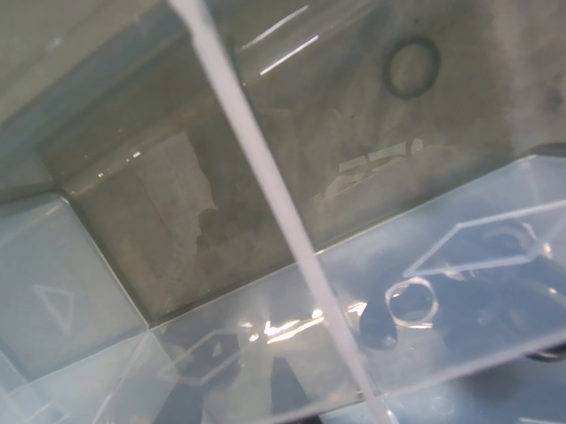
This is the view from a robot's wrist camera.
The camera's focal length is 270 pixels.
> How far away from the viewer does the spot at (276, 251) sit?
10.1 cm
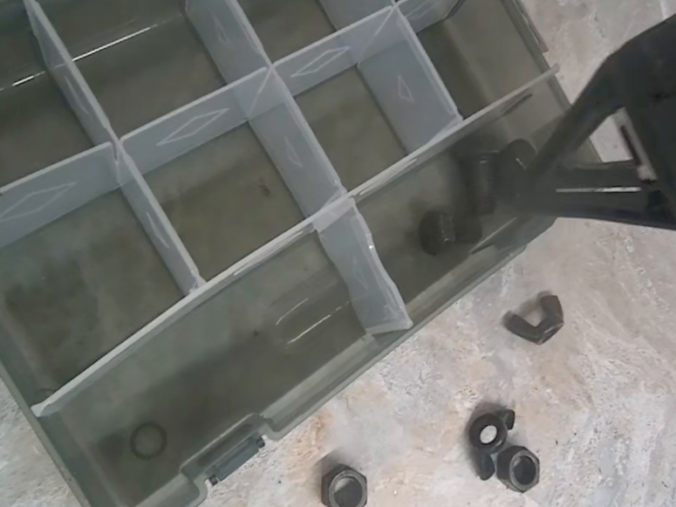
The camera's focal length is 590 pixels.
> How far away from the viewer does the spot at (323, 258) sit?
31.2 cm
